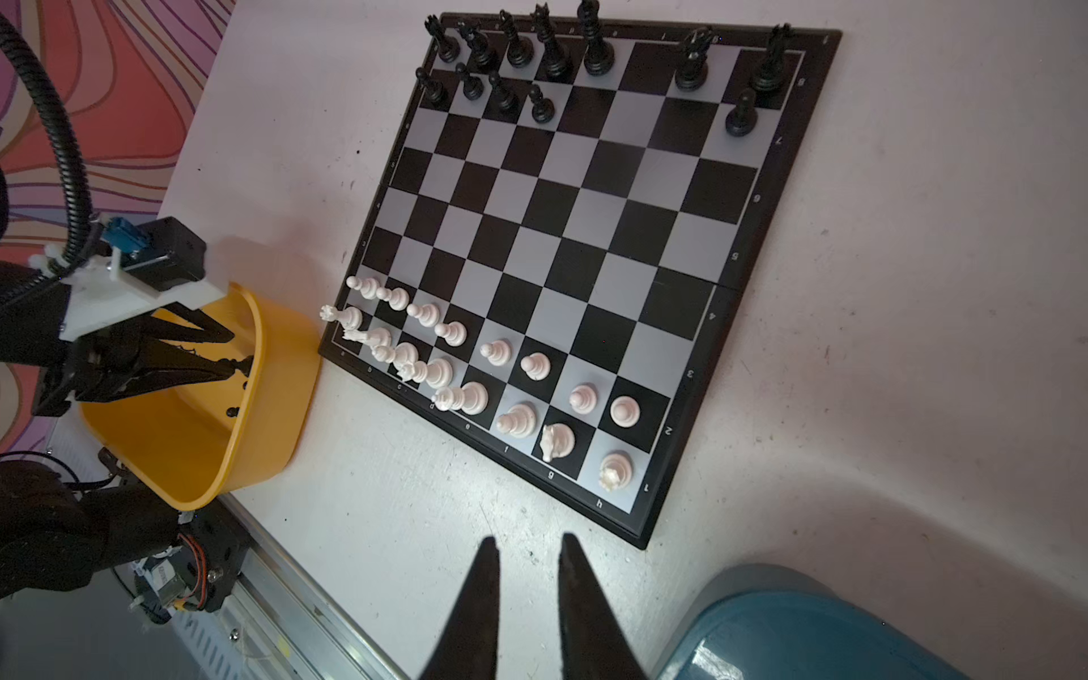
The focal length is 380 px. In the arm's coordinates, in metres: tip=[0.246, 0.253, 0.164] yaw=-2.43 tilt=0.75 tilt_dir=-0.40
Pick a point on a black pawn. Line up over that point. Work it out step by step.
Black pawn: at (742, 119)
Going straight down, the gripper lands at: (602, 482)
Offset right in the picture ≈ 0.083 m
Offset up in the picture ≈ 0.182 m
Picture right, in the arm's axes = (cos(yaw), sin(yaw)) = (cos(-2.43), sin(-2.43)) = (-0.757, -0.653)
Picture up, in the arm's axes = (-sin(yaw), cos(yaw)) = (0.653, -0.757)
Move = offset right * picture right + offset up * picture up = 0.083 * (-0.757, -0.653) + 0.182 * (0.653, -0.757) = (0.056, -0.192) m
New position = tip + move = (0.246, 0.253) + (0.056, -0.192) = (0.302, 0.061) m
Length of the move = sqrt(0.056^2 + (-0.192)^2) = 0.200 m
Lined up before moving (within 0.02 m)? 0.200 >= 0.02, so no
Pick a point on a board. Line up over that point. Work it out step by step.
Board: at (576, 232)
Going straight down, the gripper lands at: (602, 482)
Offset right in the picture ≈ -0.015 m
Offset up in the picture ≈ 0.141 m
Picture right, in the arm's axes = (cos(yaw), sin(yaw)) = (cos(-2.43), sin(-2.43)) = (-0.757, -0.653)
Picture up, in the arm's axes = (-sin(yaw), cos(yaw)) = (0.653, -0.757)
Move = offset right * picture right + offset up * picture up = -0.015 * (-0.757, -0.653) + 0.141 * (0.653, -0.757) = (0.103, -0.097) m
New position = tip + move = (0.246, 0.253) + (0.103, -0.097) = (0.349, 0.156) m
Length of the move = sqrt(0.103^2 + (-0.097)^2) = 0.141 m
Lined up before moving (within 0.02 m)? 0.141 >= 0.02, so no
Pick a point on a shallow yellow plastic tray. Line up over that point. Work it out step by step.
Shallow yellow plastic tray: at (198, 454)
Going straight down, the gripper lands at: (602, 482)
Offset right in the picture ≈ -0.371 m
Offset up in the picture ≈ 0.000 m
Picture right, in the arm's axes = (cos(yaw), sin(yaw)) = (cos(-2.43), sin(-2.43)) = (-0.757, -0.653)
Picture up, in the arm's axes = (-sin(yaw), cos(yaw)) = (0.653, -0.757)
Move = offset right * picture right + offset up * picture up = -0.371 * (-0.757, -0.653) + 0.000 * (0.653, -0.757) = (0.281, 0.242) m
New position = tip + move = (0.246, 0.253) + (0.281, 0.242) = (0.527, 0.495) m
Length of the move = sqrt(0.281^2 + 0.242^2) = 0.371 m
Lined up before moving (within 0.02 m)? 0.371 >= 0.02, so no
